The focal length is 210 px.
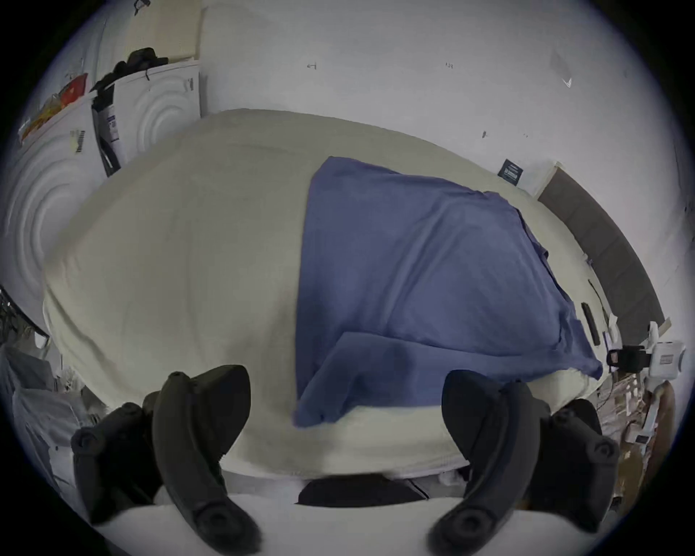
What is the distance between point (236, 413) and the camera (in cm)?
6.7

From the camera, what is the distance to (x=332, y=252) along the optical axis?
248 mm

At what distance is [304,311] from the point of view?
0.20 meters

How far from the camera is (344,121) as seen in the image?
29.92 inches

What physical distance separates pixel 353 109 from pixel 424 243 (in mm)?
968

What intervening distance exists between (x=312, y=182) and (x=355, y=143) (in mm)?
313

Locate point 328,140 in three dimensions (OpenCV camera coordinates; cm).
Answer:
(-5.4, -39.1, 49.4)

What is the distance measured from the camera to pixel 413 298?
22.9 centimetres

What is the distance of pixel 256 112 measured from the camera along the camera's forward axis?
0.69 meters

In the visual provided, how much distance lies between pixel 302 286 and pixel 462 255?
0.821ft

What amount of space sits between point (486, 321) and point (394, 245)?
0.546 feet

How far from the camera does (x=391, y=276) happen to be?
0.24 m

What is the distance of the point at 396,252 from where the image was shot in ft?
0.88

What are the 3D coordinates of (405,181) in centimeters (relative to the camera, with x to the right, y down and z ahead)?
(12.3, -20.7, 39.4)

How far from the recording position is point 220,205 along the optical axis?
260 mm

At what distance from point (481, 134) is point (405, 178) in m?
0.95

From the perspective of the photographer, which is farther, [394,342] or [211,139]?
[211,139]

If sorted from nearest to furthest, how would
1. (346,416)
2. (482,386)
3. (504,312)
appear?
1. (482,386)
2. (346,416)
3. (504,312)

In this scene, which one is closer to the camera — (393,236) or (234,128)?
(393,236)

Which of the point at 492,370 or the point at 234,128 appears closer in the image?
the point at 492,370

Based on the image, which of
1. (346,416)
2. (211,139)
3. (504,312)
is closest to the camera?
(346,416)

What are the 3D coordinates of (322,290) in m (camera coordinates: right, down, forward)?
(-0.027, 0.012, 0.215)

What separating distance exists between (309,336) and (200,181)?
0.35 m
